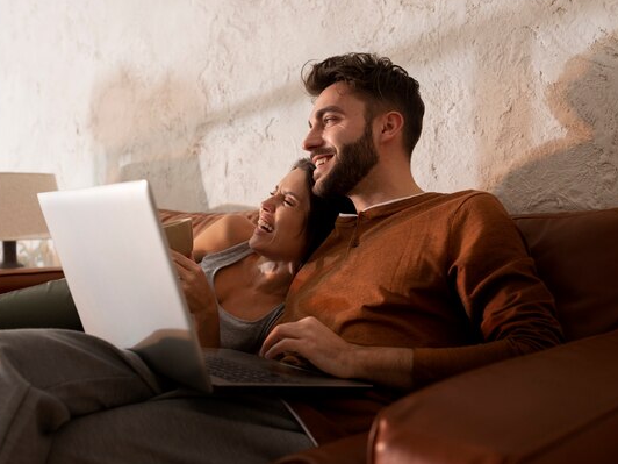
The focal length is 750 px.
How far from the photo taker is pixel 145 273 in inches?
36.9

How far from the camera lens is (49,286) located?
149 cm

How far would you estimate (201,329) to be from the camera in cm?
144

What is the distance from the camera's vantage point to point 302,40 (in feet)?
6.56

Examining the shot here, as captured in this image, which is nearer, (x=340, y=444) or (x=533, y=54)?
(x=340, y=444)

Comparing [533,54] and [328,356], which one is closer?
[328,356]

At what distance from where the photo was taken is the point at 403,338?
3.97 ft

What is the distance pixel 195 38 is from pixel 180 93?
186 millimetres

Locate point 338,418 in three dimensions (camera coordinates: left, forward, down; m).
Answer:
(-0.04, 1.05, 0.26)

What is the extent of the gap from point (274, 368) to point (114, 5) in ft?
6.66

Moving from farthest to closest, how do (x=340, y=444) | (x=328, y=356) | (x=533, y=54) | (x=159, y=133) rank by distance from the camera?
(x=159, y=133), (x=533, y=54), (x=328, y=356), (x=340, y=444)

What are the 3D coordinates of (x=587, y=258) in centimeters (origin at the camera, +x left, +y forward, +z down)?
(-42, 113, 4)

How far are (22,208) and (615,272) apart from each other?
7.30ft

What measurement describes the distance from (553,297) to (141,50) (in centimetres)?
193

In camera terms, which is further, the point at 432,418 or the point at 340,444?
the point at 340,444

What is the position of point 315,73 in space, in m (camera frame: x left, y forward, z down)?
(-0.01, 1.57, -0.33)

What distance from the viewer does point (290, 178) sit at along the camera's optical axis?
1635 mm

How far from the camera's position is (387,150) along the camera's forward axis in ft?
4.93

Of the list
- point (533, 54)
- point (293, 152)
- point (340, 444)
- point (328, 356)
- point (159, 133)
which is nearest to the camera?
point (340, 444)

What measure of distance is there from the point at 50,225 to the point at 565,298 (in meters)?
0.83

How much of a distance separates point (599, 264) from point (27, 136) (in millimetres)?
2881

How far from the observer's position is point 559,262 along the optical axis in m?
1.17

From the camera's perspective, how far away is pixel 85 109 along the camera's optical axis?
9.74 feet
